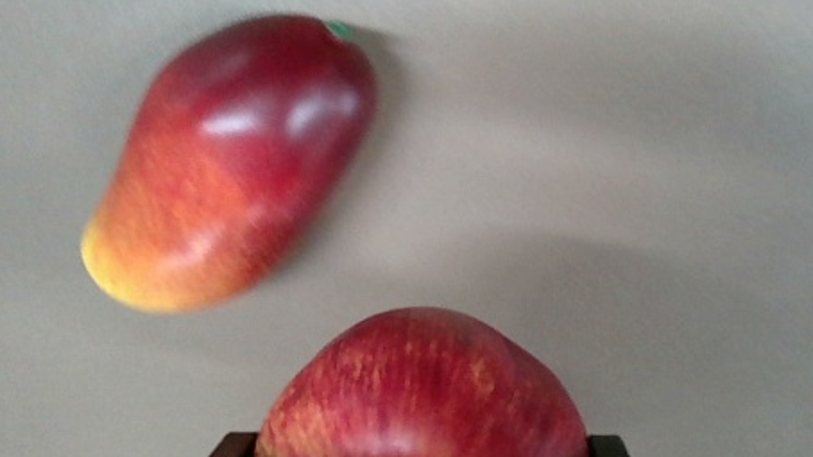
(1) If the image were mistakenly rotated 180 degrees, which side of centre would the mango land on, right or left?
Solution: Right
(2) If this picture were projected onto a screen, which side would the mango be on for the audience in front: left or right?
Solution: Left
